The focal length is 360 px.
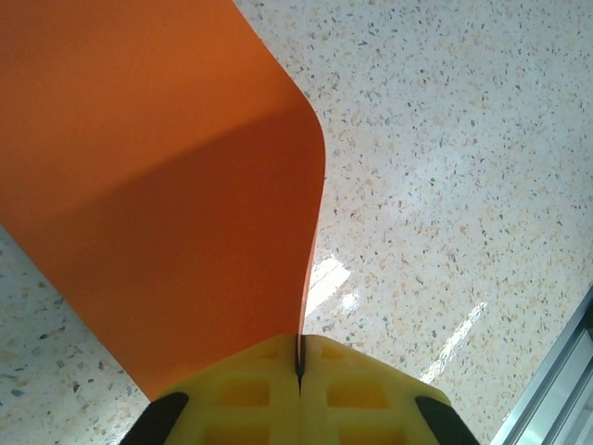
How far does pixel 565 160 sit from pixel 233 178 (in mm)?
236

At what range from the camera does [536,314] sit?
0.742ft

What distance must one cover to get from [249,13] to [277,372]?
0.451ft

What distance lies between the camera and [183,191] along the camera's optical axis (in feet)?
0.41

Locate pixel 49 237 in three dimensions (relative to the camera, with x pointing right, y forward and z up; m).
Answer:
(-0.076, 0.109, -0.005)

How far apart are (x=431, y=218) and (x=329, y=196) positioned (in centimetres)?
6.3

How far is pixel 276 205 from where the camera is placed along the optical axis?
0.14 metres

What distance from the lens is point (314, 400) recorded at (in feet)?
0.20

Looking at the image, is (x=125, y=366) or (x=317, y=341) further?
(x=125, y=366)

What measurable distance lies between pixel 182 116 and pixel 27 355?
0.09 meters

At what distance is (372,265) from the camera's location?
6.71 inches

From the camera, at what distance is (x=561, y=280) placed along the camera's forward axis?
23.9cm

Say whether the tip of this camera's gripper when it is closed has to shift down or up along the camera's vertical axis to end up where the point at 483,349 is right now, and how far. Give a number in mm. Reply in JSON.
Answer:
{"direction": "down", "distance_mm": 38}

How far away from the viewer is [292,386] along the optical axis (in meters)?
0.07

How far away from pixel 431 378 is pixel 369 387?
5.42 inches

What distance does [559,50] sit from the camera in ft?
0.80

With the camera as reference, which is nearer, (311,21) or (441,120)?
(311,21)

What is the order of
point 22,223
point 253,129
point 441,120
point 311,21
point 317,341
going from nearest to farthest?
point 317,341 < point 22,223 < point 253,129 < point 311,21 < point 441,120

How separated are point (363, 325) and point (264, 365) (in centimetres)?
10.3

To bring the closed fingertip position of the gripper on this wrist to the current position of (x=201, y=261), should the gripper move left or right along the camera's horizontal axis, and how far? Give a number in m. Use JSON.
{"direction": "left", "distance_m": 0.035}

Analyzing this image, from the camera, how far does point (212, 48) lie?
134mm

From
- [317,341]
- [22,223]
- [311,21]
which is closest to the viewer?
[317,341]

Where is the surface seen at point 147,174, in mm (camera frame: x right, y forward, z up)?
(-50, 121, 16)

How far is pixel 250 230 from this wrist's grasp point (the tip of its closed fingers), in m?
0.06

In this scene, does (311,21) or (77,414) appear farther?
(311,21)

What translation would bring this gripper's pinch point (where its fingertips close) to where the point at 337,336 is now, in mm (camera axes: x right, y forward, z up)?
(17, 68, -17)

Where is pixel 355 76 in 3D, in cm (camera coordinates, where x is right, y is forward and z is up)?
(2.8, 16.8, 6.8)
